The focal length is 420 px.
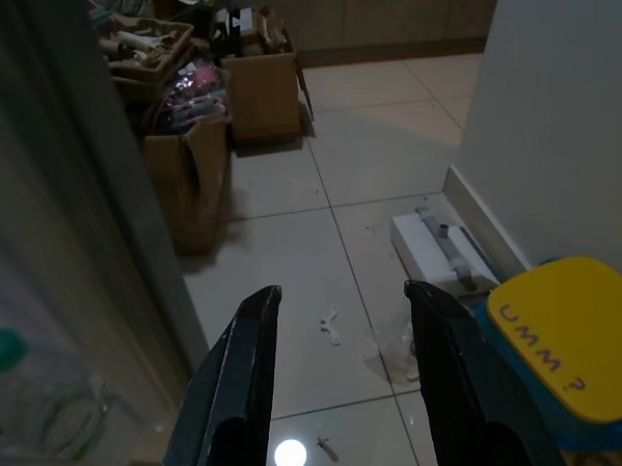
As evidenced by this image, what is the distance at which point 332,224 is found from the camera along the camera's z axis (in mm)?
1157

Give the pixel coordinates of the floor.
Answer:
[380, 146]

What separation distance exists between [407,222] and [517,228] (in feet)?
0.811

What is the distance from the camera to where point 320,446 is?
2.535 ft

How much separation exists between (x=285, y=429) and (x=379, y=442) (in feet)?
0.578

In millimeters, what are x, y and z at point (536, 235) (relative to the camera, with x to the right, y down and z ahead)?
(476, 4, 891)

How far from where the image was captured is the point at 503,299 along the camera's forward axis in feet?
2.169

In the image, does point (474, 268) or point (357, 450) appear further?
point (474, 268)

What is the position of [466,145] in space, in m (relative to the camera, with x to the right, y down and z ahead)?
(0.412, -0.232, 1.112)

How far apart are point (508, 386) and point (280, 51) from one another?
1.322 metres

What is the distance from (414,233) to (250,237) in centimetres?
42.6

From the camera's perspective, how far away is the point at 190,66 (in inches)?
36.51

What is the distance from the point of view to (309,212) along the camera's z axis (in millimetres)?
1190

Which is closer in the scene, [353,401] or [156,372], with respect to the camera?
[156,372]

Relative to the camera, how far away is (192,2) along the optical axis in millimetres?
1153

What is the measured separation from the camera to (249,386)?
0.241ft

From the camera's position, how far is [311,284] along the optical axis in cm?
101.6

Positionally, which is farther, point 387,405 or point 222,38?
point 222,38
